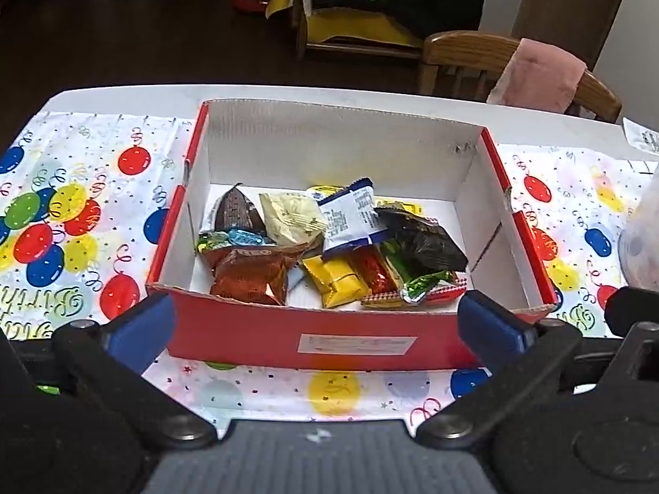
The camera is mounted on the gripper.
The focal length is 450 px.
Looking at the picture, would you say the black snack packet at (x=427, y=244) is left or right of the pink cloth at (x=540, y=76)?
Answer: left
Is the black snack packet narrow enough for a 0.02 metres grip? Answer yes or no.
Answer: no
Taking the black snack packet as the reference, is the pink cloth at (x=540, y=76) farther or closer from the camera's point of view?
Answer: farther
Which way, closer to the camera or farther from it, must the pink cloth at (x=540, y=76) be carried to arrive at the red cardboard box at (x=443, y=166)?
Answer: closer
